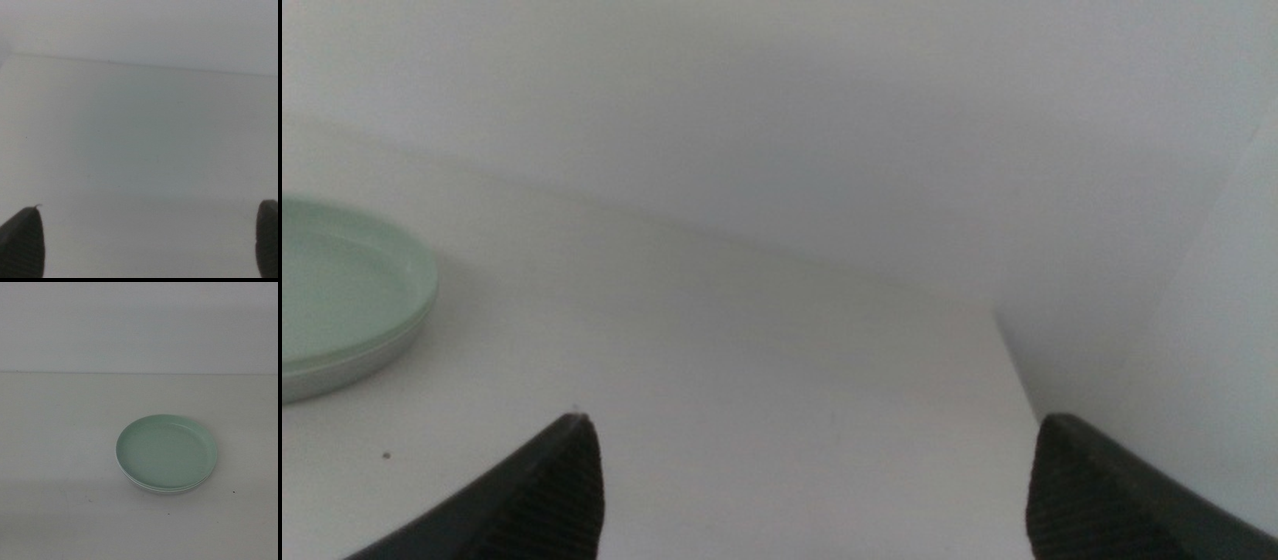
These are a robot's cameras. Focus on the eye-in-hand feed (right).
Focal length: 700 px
**In image terms, is the green bowl near (x=337, y=287) left of the end effector? Write 1 for yes and 0 for no.**
1

**In the direction the gripper is pointing, how far off is the green bowl near (x=337, y=287) (inches)?**
That'd be 11.1 inches.

